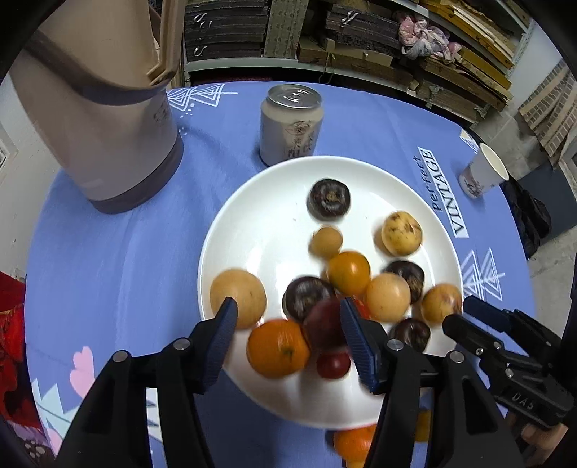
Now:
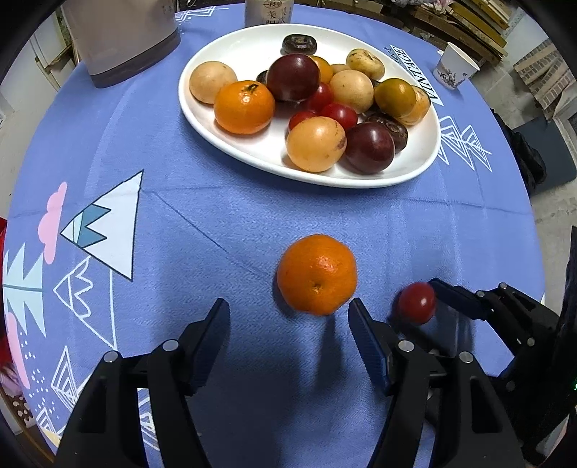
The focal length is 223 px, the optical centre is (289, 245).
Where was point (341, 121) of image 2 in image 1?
hidden
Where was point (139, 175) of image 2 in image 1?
hidden
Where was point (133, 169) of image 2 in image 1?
hidden
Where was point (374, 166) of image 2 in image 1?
hidden
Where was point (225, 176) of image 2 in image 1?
hidden
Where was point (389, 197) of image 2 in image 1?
hidden
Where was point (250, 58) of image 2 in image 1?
[274, 225]
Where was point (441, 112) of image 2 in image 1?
[465, 250]
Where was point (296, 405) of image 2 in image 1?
out of view
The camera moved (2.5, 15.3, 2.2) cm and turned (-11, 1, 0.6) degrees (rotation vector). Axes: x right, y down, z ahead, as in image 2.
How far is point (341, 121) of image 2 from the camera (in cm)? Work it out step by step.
Same point in image 1: hidden, so can't triangulate
Depth ≈ 14.9 cm
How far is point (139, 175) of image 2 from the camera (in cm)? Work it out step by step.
Same point in image 1: hidden, so can't triangulate
Depth ≈ 15.2 cm
